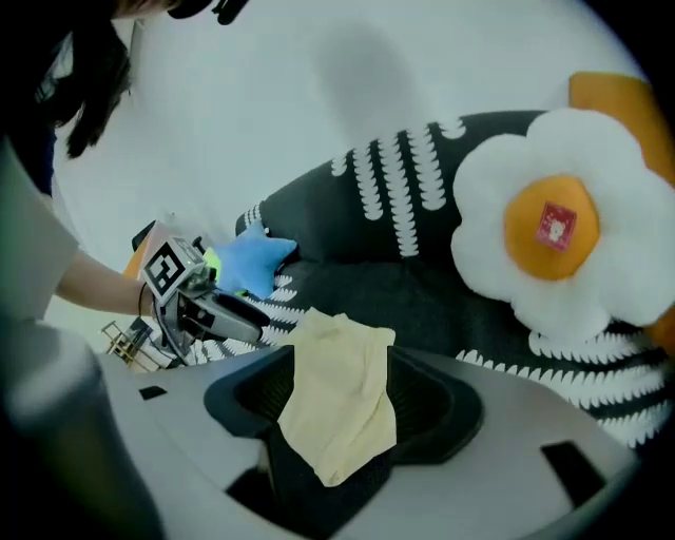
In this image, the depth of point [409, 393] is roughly 6.3 cm.
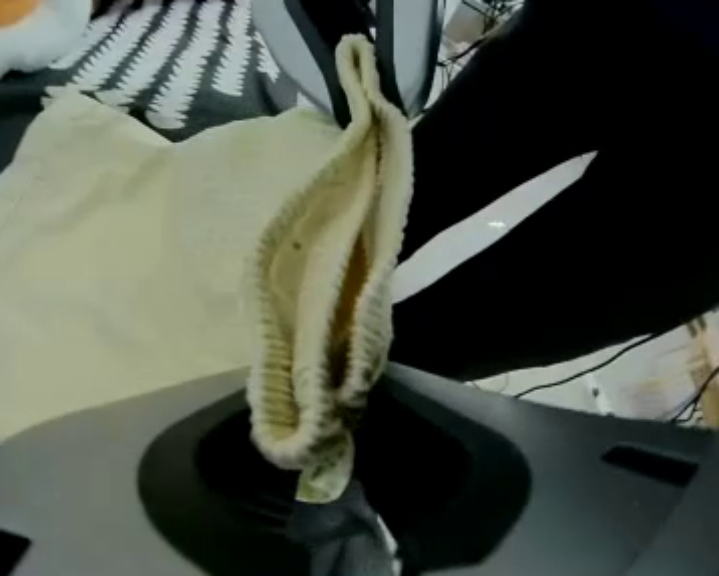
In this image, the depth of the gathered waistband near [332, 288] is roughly 10.0 cm.
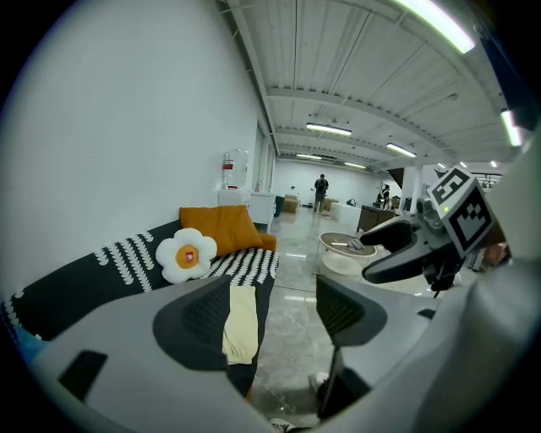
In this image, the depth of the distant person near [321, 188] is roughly 486.0 cm.
